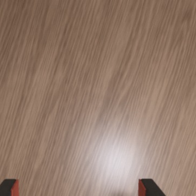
What's the z-distance of pixel column 12, row 60 from the camera?
347 millimeters
Estimate, in the real 3D scene, the distance from pixel column 100, row 145 to pixel column 157, row 129.
97 millimeters
What's the z-distance of pixel column 130, row 34 from the camera?
360 millimeters
How far would I have to move to get from pixel column 178, row 153 to pixel column 20, row 91 in a straight line?
275 millimeters
Give me the range from the camera to pixel column 119, row 57.
361 millimeters
Distance from pixel column 119, row 57 to pixel column 130, row 34?
38 millimeters
